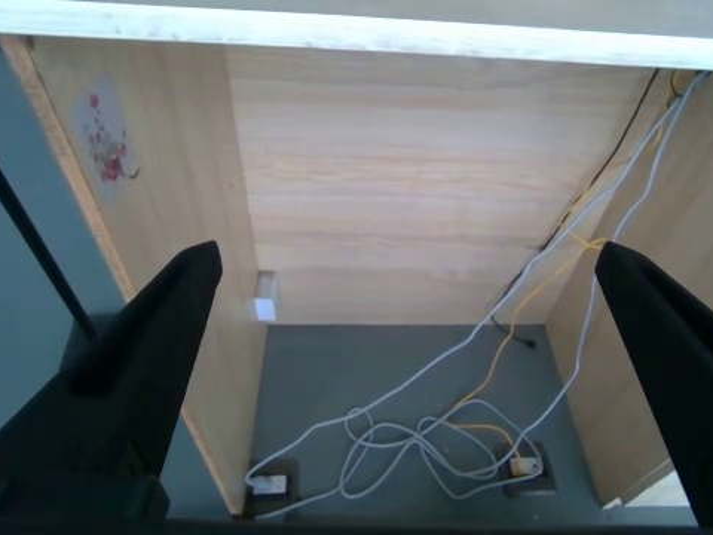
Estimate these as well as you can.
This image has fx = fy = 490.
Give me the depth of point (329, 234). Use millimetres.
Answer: 1041
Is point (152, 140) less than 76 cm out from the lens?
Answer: yes
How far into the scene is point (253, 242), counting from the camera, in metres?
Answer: 1.025
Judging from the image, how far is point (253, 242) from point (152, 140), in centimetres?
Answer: 53.4
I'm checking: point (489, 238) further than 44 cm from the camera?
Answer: yes
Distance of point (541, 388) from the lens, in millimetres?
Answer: 1171
